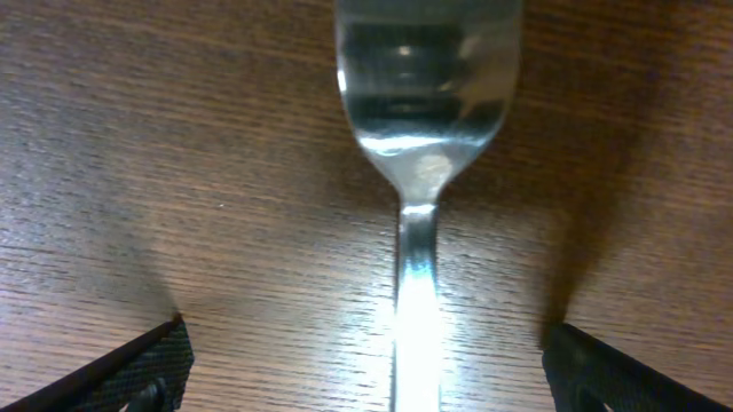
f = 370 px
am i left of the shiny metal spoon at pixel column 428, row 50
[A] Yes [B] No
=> A
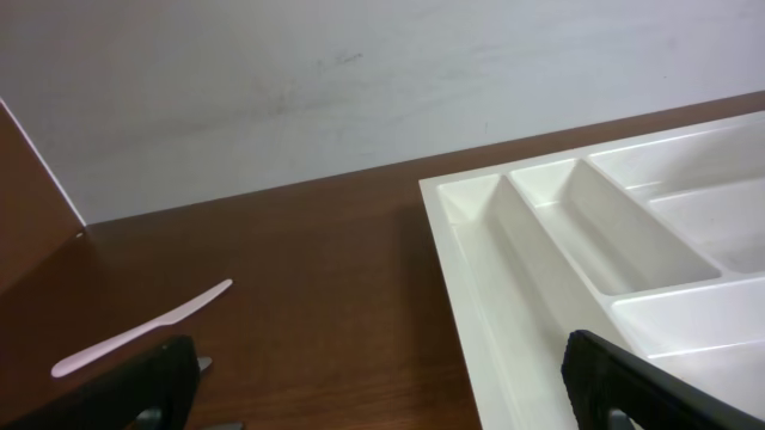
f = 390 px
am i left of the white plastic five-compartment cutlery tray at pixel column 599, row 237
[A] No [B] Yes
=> B
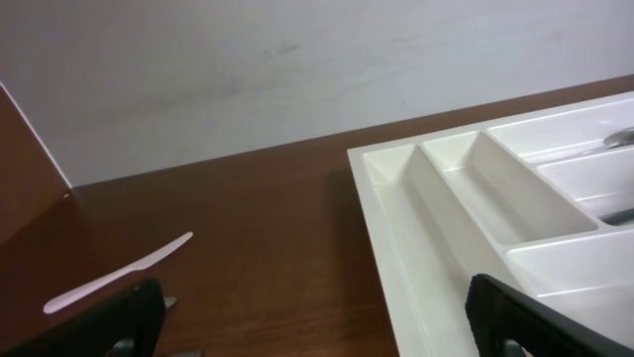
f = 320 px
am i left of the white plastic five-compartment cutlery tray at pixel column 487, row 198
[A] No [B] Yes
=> B
